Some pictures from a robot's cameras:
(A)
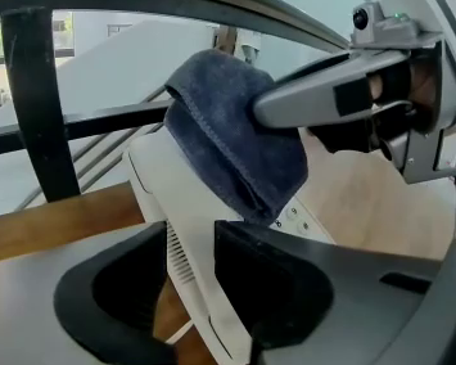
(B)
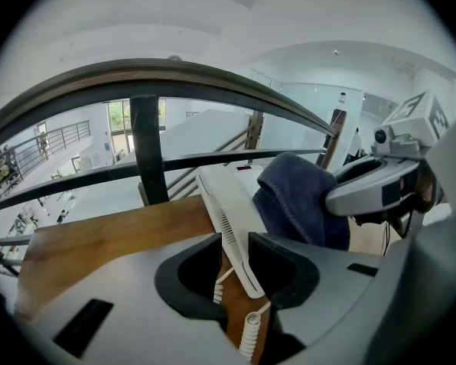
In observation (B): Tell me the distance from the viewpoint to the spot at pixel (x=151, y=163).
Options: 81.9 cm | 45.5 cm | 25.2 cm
25.2 cm

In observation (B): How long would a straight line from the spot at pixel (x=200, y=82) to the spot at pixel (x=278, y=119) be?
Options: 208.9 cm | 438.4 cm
438.4 cm

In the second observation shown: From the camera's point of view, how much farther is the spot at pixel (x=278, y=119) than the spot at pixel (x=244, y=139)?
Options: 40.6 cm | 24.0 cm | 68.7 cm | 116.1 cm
116.1 cm

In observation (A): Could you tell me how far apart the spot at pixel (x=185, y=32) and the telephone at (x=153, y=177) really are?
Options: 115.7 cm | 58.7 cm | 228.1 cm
228.1 cm

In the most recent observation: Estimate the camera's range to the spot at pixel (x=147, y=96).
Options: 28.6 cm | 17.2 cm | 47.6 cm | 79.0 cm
17.2 cm

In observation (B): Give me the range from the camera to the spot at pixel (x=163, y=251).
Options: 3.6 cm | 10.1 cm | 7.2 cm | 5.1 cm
7.2 cm

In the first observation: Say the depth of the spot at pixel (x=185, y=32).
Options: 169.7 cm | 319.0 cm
169.7 cm

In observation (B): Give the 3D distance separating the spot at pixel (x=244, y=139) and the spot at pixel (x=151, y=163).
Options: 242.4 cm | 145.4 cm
242.4 cm

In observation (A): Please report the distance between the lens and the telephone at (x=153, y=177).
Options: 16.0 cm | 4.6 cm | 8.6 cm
16.0 cm

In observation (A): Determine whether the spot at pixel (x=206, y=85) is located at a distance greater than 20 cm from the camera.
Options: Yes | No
No

